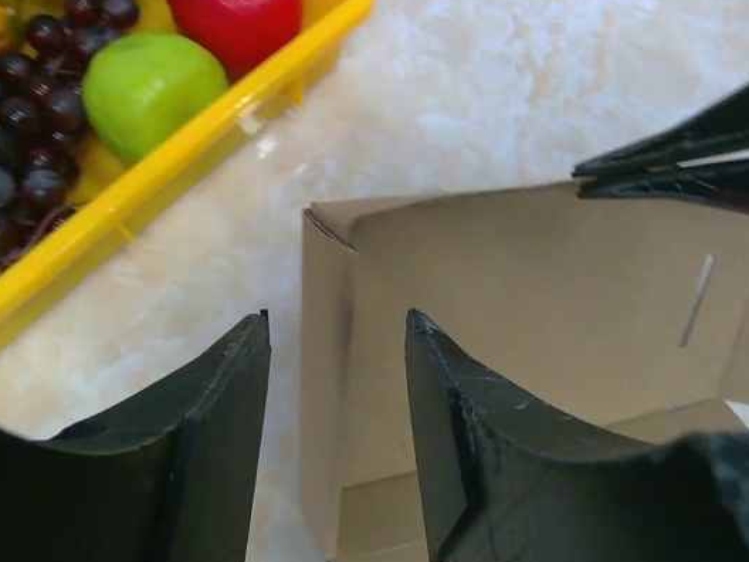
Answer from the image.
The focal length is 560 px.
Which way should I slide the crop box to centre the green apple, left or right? left
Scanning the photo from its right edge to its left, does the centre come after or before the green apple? before
